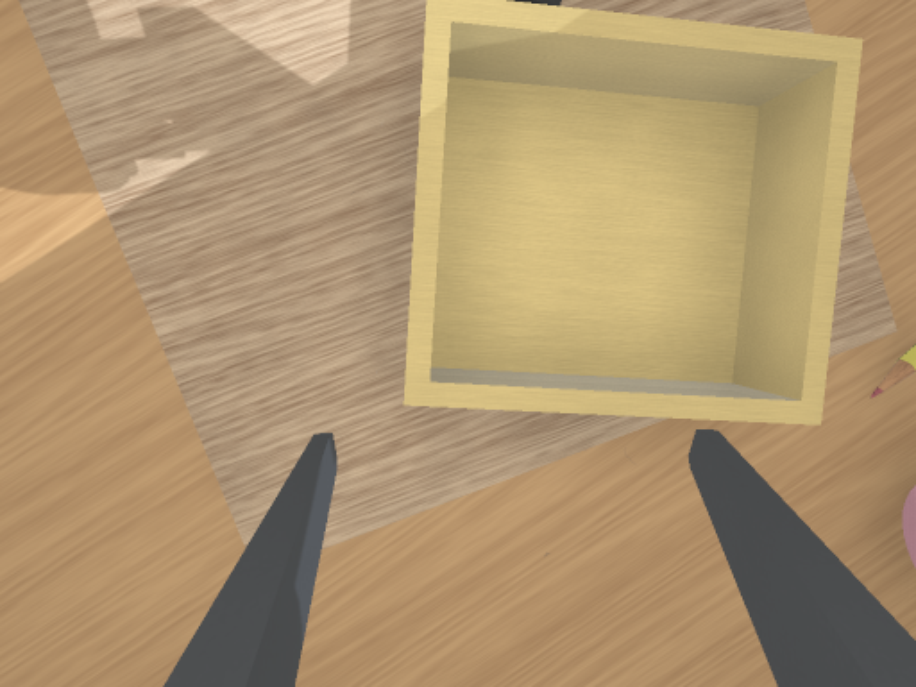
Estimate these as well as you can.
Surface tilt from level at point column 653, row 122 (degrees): 0
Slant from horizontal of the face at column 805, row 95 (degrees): 90
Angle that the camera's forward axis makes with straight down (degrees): 6
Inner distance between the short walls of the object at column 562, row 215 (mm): 124
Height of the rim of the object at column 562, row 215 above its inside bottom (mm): 41
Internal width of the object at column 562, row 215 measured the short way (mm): 109
